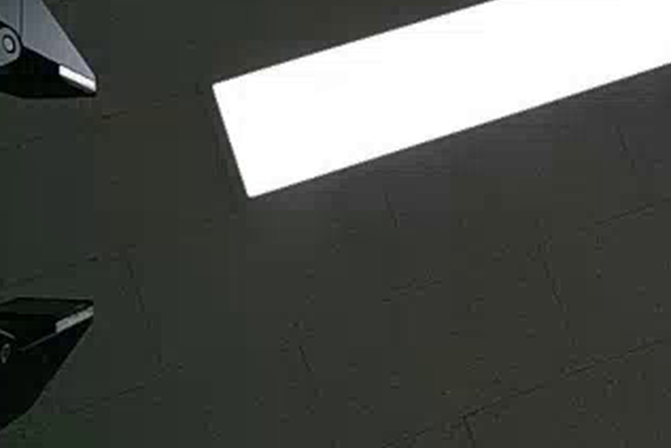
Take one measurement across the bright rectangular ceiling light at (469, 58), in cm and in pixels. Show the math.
Real size ≈ 26.6 cm
Edges: (455, 13), (488, 119)
Apparent size = √((488 - 455)² + (119 - 13)²) = 111 px
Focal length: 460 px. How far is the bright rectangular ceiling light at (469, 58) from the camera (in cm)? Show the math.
Distance from the camera = focal length × real size / apparent size = 460 × 26.6 / 111 = 110.2 cm
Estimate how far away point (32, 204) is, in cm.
99.8
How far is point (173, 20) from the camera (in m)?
1.050
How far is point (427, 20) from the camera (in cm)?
108.4
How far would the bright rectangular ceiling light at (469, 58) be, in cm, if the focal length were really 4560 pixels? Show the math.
Distance from the camera = focal length × real size / apparent size = 4560 × 26.6 / 111 = 1092.8 cm
